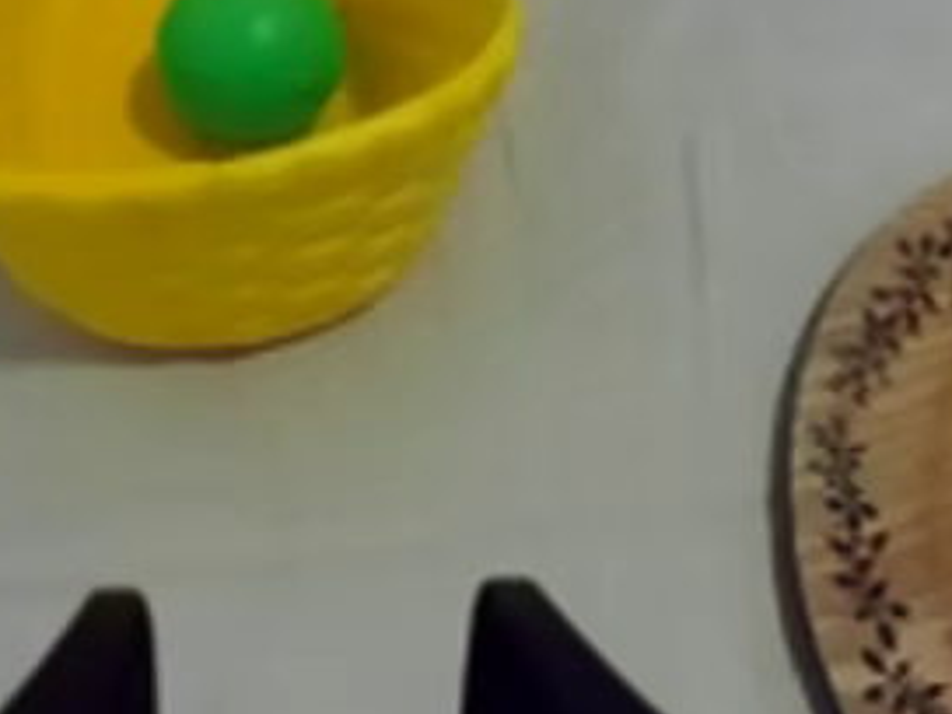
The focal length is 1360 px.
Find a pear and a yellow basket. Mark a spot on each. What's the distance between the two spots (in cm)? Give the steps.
Pear: at (250, 47), depth ~ 45.9 cm
Yellow basket: at (169, 264), depth ~ 41.0 cm
Difference in the image plane ~ 8.3 cm
Depth difference = 45.9 - 41.0 = 4.9 cm
Total distance = sqrt(difference in the image plane**2 + depth difference**2) = sqrt(8.3**2 + 4.9**2) = 9.6 cm
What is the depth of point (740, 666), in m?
0.408
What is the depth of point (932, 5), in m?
0.543
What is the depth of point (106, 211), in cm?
37.8
